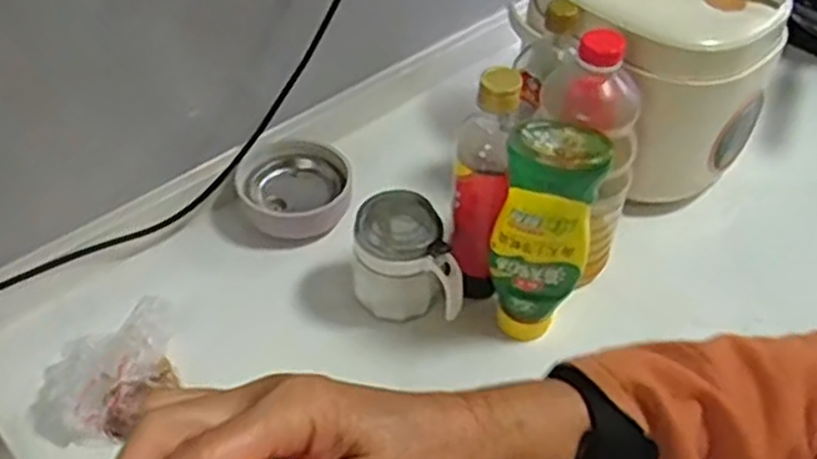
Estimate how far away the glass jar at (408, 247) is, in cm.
75.8
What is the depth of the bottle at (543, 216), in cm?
70.2
